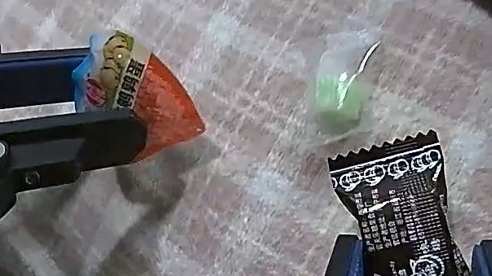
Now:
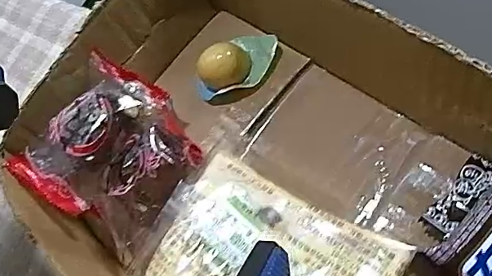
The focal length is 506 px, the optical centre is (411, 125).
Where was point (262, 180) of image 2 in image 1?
out of view
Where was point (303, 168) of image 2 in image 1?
out of view
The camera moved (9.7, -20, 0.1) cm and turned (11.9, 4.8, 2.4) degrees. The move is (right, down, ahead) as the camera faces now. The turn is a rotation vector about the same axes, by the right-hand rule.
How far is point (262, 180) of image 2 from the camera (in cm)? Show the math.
Same point in image 1: out of view, so can't triangulate
Depth by eye ≈ 20.7 cm
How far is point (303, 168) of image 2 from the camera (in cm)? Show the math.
Same point in image 1: out of view, so can't triangulate
Depth by eye ≈ 24.1 cm
